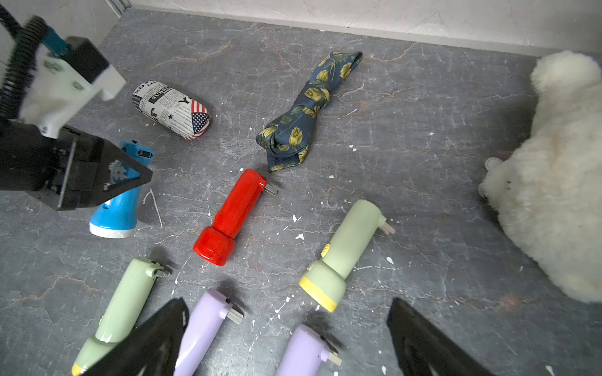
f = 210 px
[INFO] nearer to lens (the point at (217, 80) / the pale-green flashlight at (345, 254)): The pale-green flashlight at (345, 254)
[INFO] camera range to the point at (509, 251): 235mm
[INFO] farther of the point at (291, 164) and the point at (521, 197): The point at (291, 164)
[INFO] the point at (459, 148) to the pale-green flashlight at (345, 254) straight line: 209mm
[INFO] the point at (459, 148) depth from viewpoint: 280mm
